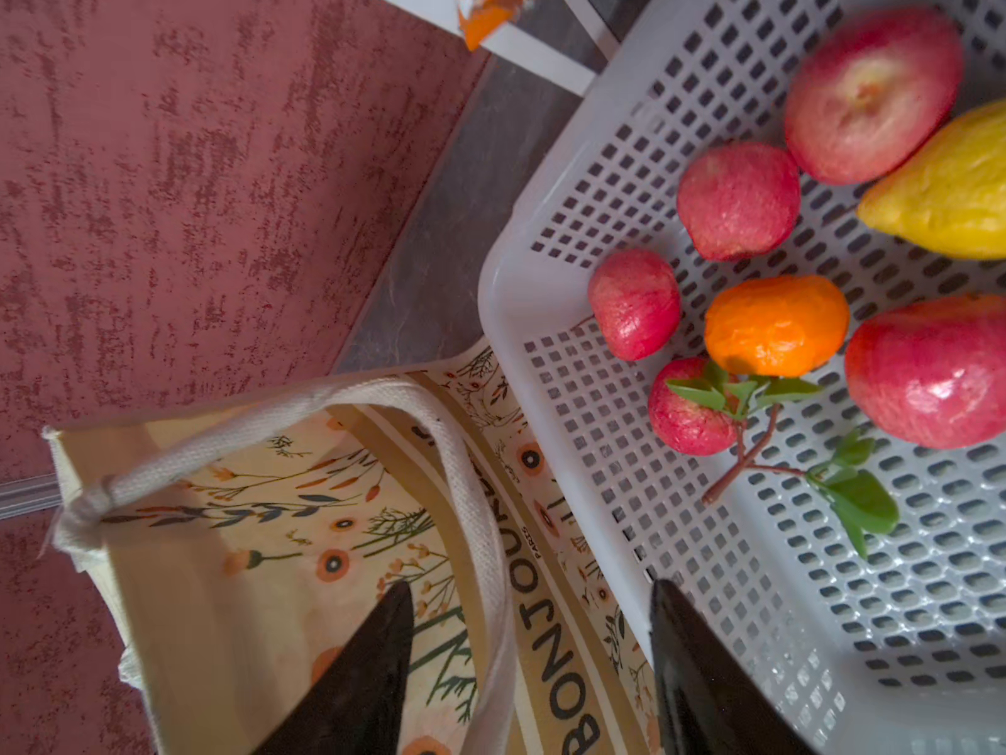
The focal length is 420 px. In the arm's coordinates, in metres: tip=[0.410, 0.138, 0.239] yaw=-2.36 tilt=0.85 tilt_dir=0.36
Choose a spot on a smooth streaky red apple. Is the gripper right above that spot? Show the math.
Smooth streaky red apple: at (945, 363)
Where the gripper would land: (773, 428)
Gap right in the image ≈ 0.061 m
Gap up in the image ≈ 0.040 m
Image right, in the arm's axes = (cos(yaw), sin(yaw)) = (cos(-2.36), sin(-2.36)) = (-0.710, -0.704)
Image up, in the arm's axes = (-sin(yaw), cos(yaw)) = (0.704, -0.710)
Move = gap right × image right + gap up × image up = 0.061 × (-0.710, -0.704) + 0.040 × (0.704, -0.710) = (-0.015, -0.071) m
New position = tip + move = (0.410, 0.138) + (-0.015, -0.071) = (0.395, 0.067) m
Length of the move = √((-0.015)² + (-0.071)²) = 0.073 m
Lined up (within 0.02 m)? 0.073 ≥ 0.02, so no
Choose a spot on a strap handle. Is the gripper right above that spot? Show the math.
Strap handle: at (258, 423)
Where the gripper would land: (773, 428)
Gap right in the image ≈ -0.165 m
Gap up in the image ≈ 0.009 m
Image right, in the arm's axes = (cos(yaw), sin(yaw)) = (cos(-2.36), sin(-2.36)) = (-0.710, -0.704)
Image up, in the arm's axes = (-sin(yaw), cos(yaw)) = (0.704, -0.710)
Move = gap right × image right + gap up × image up = -0.165 × (-0.710, -0.704) + 0.009 × (0.704, -0.710) = (0.123, 0.110) m
New position = tip + move = (0.410, 0.138) + (0.123, 0.110) = (0.533, 0.248) m
Length of the move = √(0.123² + 0.110²) = 0.165 m
Lined up (within 0.02 m)? 0.165 ≥ 0.02, so no
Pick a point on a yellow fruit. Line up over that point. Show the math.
Yellow fruit: at (992, 187)
Where the gripper would land: (773, 428)
Gap right in the image ≈ 0.065 m
Gap up in the image ≈ 0.099 m
Image right, in the arm's axes = (cos(yaw), sin(yaw)) = (cos(-2.36), sin(-2.36)) = (-0.710, -0.704)
Image up, in the arm's axes = (-sin(yaw), cos(yaw)) = (0.704, -0.710)
Move = gap right × image right + gap up × image up = 0.065 × (-0.710, -0.704) + 0.099 × (0.704, -0.710) = (0.024, -0.116) m
New position = tip + move = (0.410, 0.138) + (0.024, -0.116) = (0.434, 0.022) m
Length of the move = √(0.024² + (-0.116)²) = 0.118 m
Already lined up (within 0.02 m)? 0.118 ≥ 0.02, so no
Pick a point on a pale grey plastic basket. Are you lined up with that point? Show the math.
Pale grey plastic basket: at (962, 643)
Where the gripper would land: (773, 428)
Gap right in the image ≈ 0.079 m
Gap up in the image ≈ -0.094 m
Image right, in the arm's axes = (cos(yaw), sin(yaw)) = (cos(-2.36), sin(-2.36)) = (-0.710, -0.704)
Image up, in the arm's axes = (-sin(yaw), cos(yaw)) = (0.704, -0.710)
Move = gap right × image right + gap up × image up = 0.079 × (-0.710, -0.704) + (-0.094) × (0.704, -0.710) = (-0.122, 0.011) m
New position = tip + move = (0.410, 0.138) + (-0.122, 0.011) = (0.288, 0.149) m
Length of the move = √((-0.122)² + 0.011²) = 0.122 m
Lined up (within 0.02 m)? 0.122 ≥ 0.02, so no
